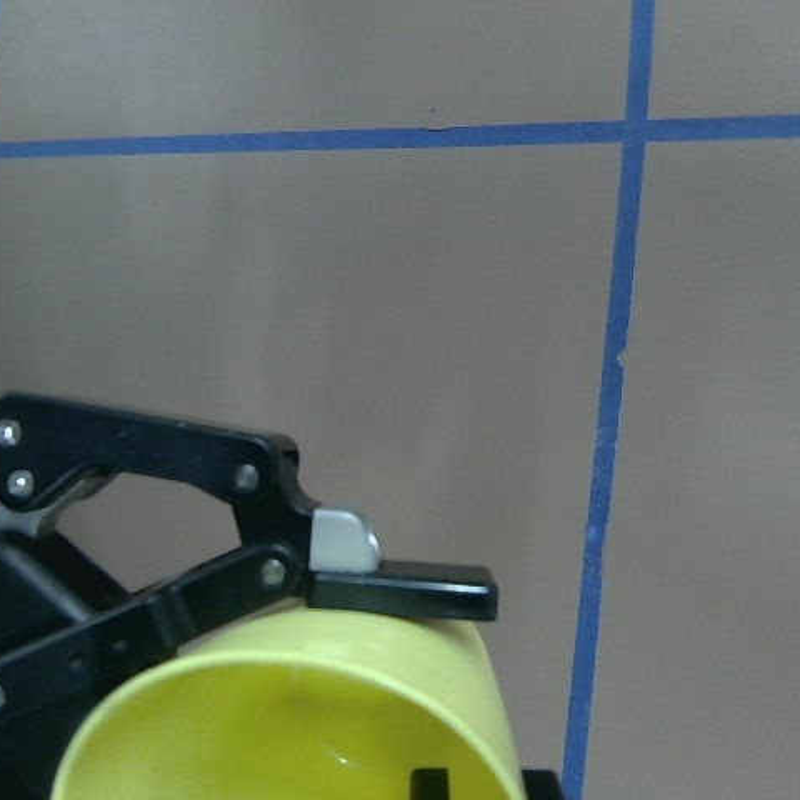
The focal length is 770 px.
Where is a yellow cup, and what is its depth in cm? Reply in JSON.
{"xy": [309, 704], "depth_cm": 19.4}
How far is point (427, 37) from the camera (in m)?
0.384
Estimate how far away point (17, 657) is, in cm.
15.8
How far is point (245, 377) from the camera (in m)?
0.416
